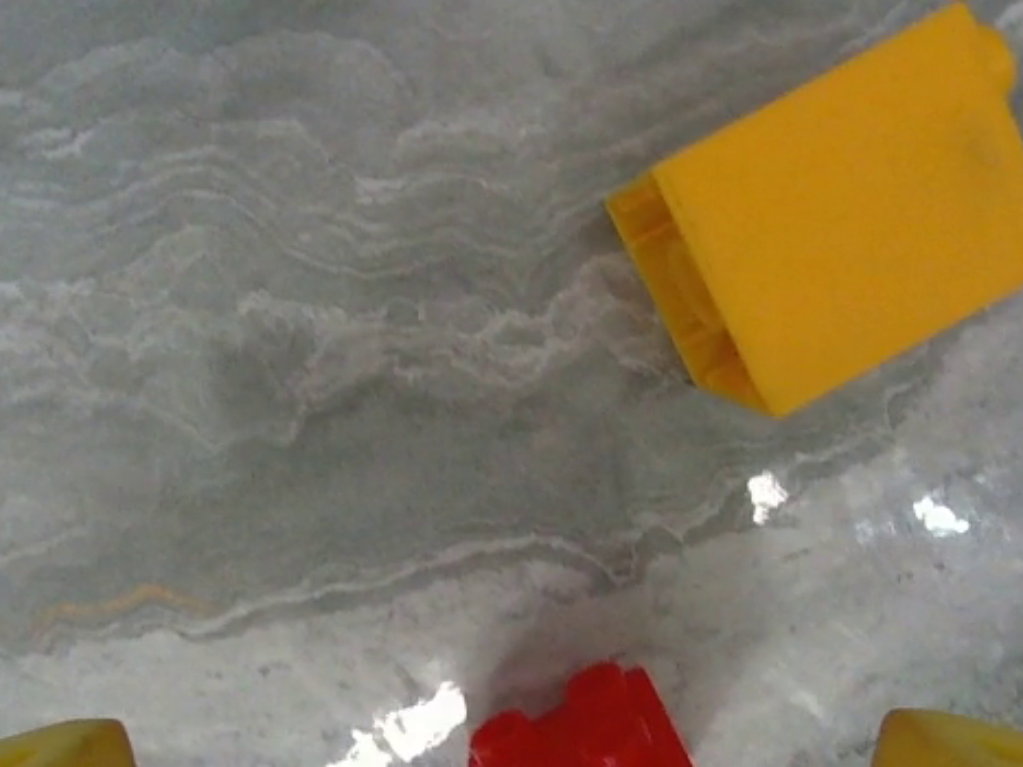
From this view, does the orange-yellow block located at (877, 204) appear narrower than 2.5 inches? Yes or no?
=> yes
Tell me which way the orange-yellow block located at (877, 204) should move sideways to be centred in the frame.
=> left
